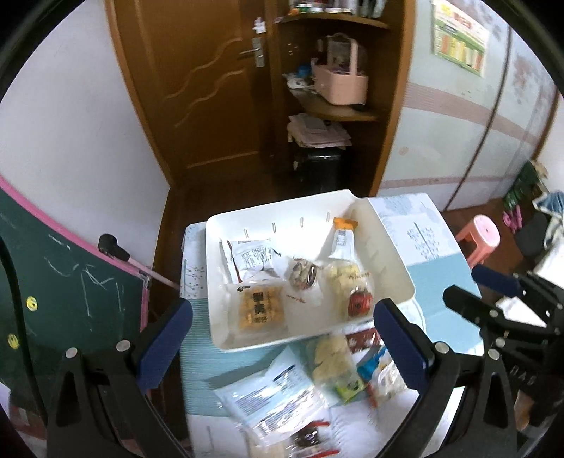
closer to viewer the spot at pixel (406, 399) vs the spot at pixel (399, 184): the spot at pixel (406, 399)
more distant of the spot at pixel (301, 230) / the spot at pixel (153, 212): the spot at pixel (153, 212)
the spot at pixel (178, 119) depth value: 112 centimetres
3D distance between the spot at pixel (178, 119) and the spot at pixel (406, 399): 161 centimetres
